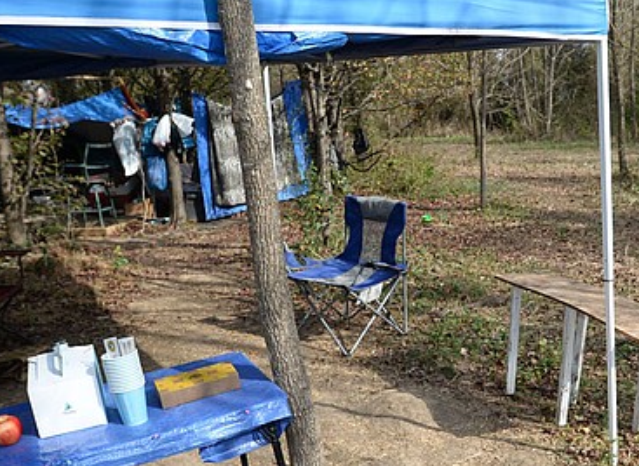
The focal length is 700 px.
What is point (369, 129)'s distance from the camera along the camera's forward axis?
1657 centimetres

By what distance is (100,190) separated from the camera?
11.9m

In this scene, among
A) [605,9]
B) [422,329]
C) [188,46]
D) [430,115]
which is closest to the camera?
[188,46]

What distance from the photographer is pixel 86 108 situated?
42.2 ft

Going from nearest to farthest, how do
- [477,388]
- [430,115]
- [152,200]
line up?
[477,388] < [152,200] < [430,115]

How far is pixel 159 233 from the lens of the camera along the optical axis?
10896 millimetres

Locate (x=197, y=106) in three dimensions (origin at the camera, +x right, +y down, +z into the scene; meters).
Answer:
(-1.91, -1.96, 11.69)

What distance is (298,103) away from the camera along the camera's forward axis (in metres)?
12.8

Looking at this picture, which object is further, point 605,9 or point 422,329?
point 422,329

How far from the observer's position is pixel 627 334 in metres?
3.24

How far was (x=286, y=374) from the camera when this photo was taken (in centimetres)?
250

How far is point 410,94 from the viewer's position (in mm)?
11911

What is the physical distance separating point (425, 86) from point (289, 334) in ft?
32.2

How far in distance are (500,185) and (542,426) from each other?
32.5 ft

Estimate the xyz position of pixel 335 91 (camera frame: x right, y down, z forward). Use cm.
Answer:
(27, -212, 1102)

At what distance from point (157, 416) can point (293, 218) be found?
741 centimetres

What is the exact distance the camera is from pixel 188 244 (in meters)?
10.00

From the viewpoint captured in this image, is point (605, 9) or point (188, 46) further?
point (605, 9)

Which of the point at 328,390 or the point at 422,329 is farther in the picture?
the point at 422,329

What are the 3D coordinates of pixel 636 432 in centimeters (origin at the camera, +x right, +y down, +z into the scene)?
(172, 108, 361)

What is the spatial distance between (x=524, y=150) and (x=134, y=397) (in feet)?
61.5

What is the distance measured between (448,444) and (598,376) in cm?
130

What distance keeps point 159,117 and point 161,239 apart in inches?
105
